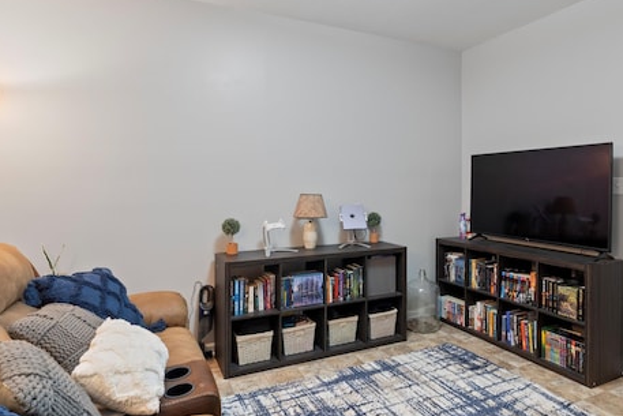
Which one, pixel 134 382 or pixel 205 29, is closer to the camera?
pixel 134 382

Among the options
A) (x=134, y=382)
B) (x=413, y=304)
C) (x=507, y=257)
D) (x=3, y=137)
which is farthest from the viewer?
(x=413, y=304)

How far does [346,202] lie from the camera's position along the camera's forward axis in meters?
3.53

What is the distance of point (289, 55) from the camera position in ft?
10.7

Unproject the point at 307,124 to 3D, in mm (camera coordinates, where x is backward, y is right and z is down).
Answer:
(-3363, -24, -697)

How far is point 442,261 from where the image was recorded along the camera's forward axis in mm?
3728

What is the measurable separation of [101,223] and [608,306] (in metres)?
3.35

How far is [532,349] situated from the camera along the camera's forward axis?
9.44ft

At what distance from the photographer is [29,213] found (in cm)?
270

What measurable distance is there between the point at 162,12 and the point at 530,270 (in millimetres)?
3322

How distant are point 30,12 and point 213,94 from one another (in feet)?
3.86

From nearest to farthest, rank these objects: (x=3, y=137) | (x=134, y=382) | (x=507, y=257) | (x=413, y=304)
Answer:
(x=134, y=382) → (x=3, y=137) → (x=507, y=257) → (x=413, y=304)

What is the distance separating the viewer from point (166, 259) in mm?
3014

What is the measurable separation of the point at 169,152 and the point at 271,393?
1.76 meters

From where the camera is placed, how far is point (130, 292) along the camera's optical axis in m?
2.92

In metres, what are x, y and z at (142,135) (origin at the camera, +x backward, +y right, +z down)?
(-2.91, -1.17, -0.51)

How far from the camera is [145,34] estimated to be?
2879 millimetres

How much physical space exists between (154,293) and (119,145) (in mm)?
1039

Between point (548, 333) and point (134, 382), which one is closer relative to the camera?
point (134, 382)

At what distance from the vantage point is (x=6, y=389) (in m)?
1.12

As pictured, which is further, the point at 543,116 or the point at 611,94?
the point at 543,116

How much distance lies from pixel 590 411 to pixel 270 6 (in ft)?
11.0

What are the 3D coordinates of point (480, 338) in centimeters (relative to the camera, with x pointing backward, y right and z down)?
(-329, 139, 106)
